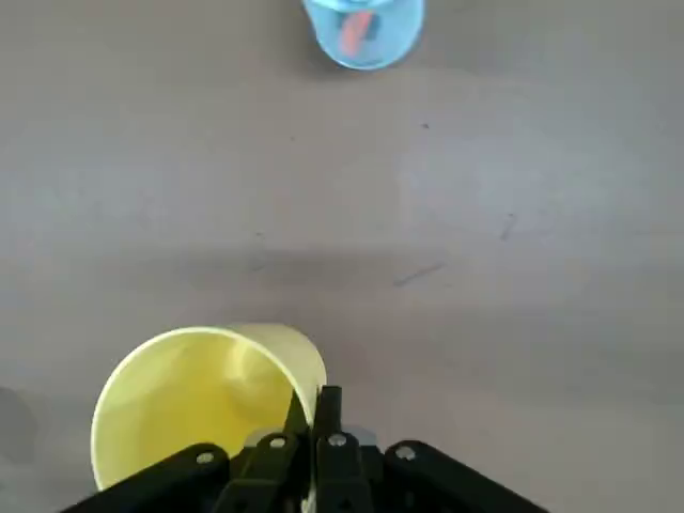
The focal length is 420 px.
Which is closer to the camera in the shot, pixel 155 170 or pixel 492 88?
pixel 492 88

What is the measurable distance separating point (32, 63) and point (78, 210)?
13.1cm

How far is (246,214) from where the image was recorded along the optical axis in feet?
1.11

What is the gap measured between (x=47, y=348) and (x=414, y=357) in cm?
33.5

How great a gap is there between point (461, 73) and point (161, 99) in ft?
0.79

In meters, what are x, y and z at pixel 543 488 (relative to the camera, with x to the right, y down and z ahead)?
(0.156, 0.180, 0.319)

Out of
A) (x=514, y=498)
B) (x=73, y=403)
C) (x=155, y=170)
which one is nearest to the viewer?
(x=514, y=498)

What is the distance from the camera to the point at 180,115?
0.34 m

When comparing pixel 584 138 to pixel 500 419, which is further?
pixel 500 419

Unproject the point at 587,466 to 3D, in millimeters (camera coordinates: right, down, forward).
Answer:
(186, 159, 312)

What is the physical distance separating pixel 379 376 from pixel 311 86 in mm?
235

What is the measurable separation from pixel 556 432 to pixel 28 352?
1.527ft

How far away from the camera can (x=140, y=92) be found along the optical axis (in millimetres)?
343

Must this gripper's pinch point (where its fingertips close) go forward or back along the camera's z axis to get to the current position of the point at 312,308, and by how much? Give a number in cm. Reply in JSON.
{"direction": "forward", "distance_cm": 18.1}

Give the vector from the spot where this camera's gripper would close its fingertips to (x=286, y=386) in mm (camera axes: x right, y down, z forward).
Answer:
(-19, 9, 49)

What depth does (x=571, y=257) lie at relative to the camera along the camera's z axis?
301mm

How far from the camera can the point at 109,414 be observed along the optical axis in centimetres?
14.5

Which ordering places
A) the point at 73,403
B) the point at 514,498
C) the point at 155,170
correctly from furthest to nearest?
the point at 73,403
the point at 155,170
the point at 514,498

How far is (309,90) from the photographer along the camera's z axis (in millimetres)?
320

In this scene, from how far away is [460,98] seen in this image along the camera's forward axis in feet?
0.99

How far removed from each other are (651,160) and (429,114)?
0.16 m

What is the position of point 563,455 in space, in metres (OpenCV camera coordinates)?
(0.169, 0.151, 0.314)

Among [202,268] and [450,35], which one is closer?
[450,35]

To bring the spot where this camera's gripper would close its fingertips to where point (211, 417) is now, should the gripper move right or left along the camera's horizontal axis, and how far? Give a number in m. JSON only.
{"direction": "left", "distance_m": 0.052}

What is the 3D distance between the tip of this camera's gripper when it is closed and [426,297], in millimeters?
182

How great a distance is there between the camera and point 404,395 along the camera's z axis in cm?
33.1

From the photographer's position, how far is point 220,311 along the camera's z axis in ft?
1.15
